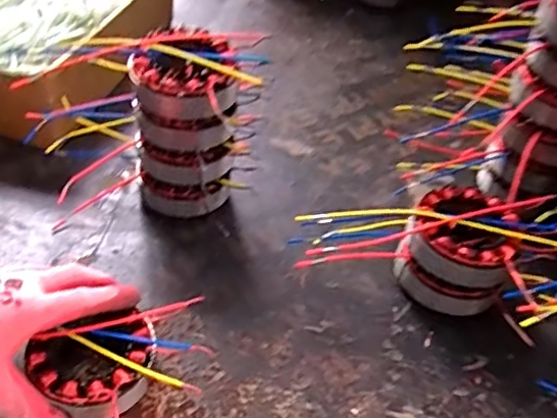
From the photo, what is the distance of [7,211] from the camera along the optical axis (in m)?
0.522

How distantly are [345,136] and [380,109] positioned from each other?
77 millimetres

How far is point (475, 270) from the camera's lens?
45.0cm

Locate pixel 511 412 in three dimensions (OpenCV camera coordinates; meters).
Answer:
(0.169, 0.148, 0.441)

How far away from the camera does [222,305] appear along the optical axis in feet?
1.578

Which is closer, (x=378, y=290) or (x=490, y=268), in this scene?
(x=490, y=268)

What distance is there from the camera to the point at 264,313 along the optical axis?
18.94 inches

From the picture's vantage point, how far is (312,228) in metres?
0.485

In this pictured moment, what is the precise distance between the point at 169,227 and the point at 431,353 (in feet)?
0.808

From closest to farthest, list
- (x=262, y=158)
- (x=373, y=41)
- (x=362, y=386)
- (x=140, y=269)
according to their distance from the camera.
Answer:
(x=362, y=386) < (x=140, y=269) < (x=262, y=158) < (x=373, y=41)

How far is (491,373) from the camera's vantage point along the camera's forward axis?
18.25 inches

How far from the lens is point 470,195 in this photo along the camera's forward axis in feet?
1.644

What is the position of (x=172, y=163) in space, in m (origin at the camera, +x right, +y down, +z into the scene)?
(-0.089, -0.038, 0.492)

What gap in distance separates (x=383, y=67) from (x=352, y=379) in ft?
1.515

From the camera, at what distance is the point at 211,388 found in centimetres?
42.7

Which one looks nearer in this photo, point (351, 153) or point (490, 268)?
point (490, 268)

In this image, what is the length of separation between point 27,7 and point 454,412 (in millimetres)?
561

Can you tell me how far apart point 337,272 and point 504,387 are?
15.4 cm

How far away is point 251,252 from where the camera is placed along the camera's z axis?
20.55 inches

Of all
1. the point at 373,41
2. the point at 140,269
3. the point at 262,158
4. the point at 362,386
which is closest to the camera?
the point at 362,386

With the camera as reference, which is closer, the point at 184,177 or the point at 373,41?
the point at 184,177

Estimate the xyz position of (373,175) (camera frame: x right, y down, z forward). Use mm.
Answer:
(98, -34, 615)

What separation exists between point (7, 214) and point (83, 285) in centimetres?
17.0
